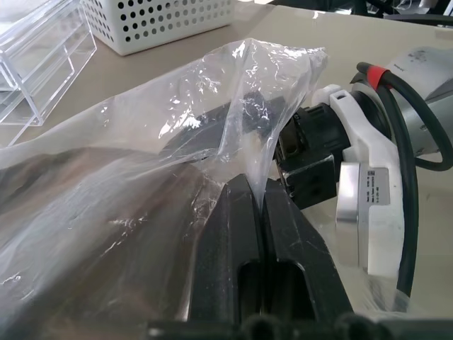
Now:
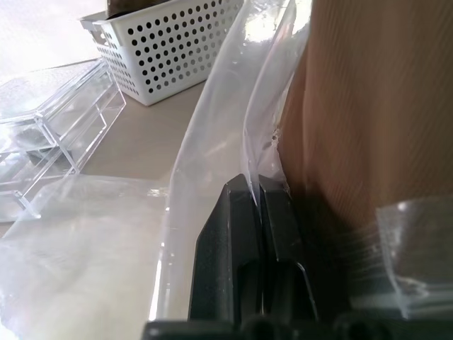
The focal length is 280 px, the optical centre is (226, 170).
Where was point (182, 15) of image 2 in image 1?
out of view
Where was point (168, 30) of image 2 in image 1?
out of view
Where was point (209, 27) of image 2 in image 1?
out of view
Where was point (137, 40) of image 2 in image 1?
out of view
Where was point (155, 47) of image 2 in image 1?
out of view
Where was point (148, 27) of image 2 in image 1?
out of view
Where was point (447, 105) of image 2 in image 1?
out of view
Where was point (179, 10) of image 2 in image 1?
out of view
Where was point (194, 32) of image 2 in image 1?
out of view
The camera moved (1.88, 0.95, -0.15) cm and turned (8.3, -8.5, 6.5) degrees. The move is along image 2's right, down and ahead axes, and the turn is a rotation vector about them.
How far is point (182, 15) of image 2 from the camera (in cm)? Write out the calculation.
Match in image 1: out of view, so can't triangulate
Depth by eye ≈ 36.3 cm
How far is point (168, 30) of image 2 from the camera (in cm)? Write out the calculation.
Match in image 1: out of view, so can't triangulate
Depth by eye ≈ 35.9 cm
